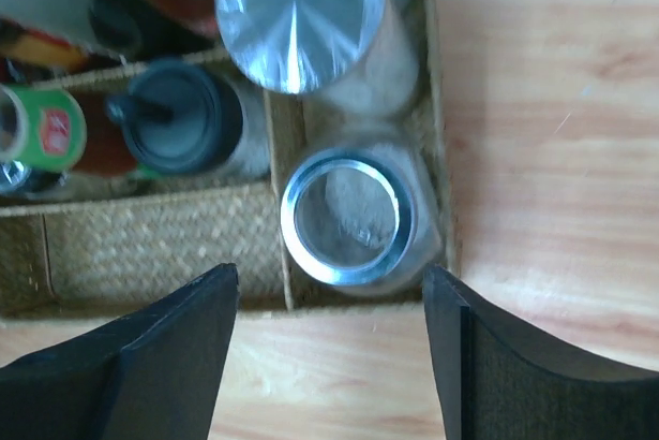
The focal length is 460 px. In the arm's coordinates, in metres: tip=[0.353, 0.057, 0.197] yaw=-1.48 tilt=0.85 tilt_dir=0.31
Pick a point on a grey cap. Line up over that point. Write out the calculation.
Grey cap: at (299, 5)
Where the gripper would land: (378, 244)
Error right in the picture ≈ -0.019 m
Error up in the picture ≈ 0.097 m
Picture right, in the arm's axes = (cos(yaw), sin(yaw)) = (cos(-1.48), sin(-1.48)) = (0.091, -0.996)
Picture up, in the arm's axes = (-sin(yaw), cos(yaw)) = (0.996, 0.091)
Move = error right × picture right + error up × picture up = -0.019 × (0.091, -0.996) + 0.097 × (0.996, 0.091) = (0.095, 0.028) m
New position = tip + move = (0.353, 0.057) + (0.095, 0.028) = (0.448, 0.085) m
Distance to move = √(0.095² + 0.028²) = 0.099 m
Already lined up (within 0.02 m)? 0.099 ≥ 0.02, so no
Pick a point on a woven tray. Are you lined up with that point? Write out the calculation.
Woven tray: at (85, 259)
Where the gripper would land: (378, 244)
Error right in the picture ≈ -0.276 m
Error up in the picture ≈ -0.031 m
Picture right, in the arm's axes = (cos(yaw), sin(yaw)) = (cos(-1.48), sin(-1.48)) = (0.091, -0.996)
Picture up, in the arm's axes = (-sin(yaw), cos(yaw)) = (0.996, 0.091)
Move = error right × picture right + error up × picture up = -0.276 × (0.091, -0.996) + (-0.031) × (0.996, 0.091) = (-0.056, 0.272) m
New position = tip + move = (0.353, 0.057) + (-0.056, 0.272) = (0.297, 0.329) m
Distance to move = √((-0.056)² + 0.272²) = 0.278 m
Lined up (within 0.02 m)? 0.278 ≥ 0.02, so no
